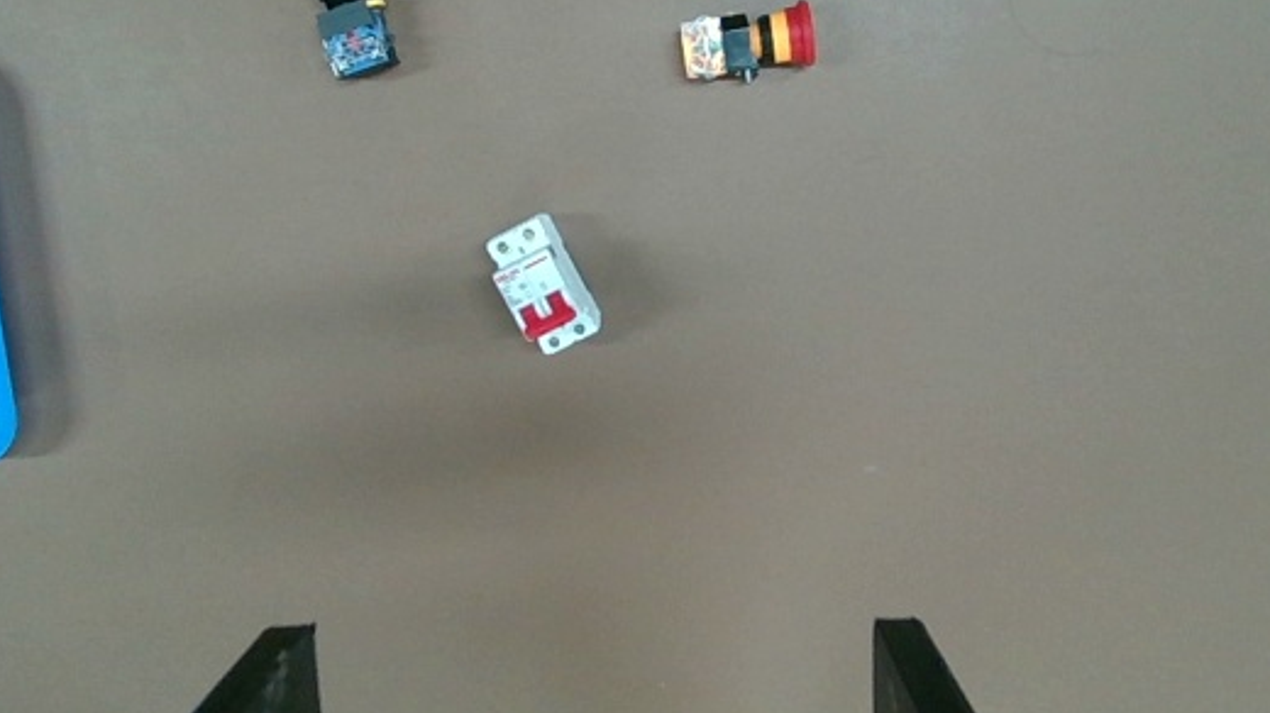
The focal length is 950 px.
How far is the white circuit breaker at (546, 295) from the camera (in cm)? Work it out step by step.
Real size: about 7.6 cm
Endpoints: (511, 227), (571, 342)
Size in pixels = sqrt((571 - 511)^2 + (342 - 227)^2) = 130 px
Depth = focal length * real size / size in pixels = 950 * 7.6 / 130 = 55.5 cm
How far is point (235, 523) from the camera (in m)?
0.642
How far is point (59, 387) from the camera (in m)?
0.627
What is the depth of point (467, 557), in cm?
64.2
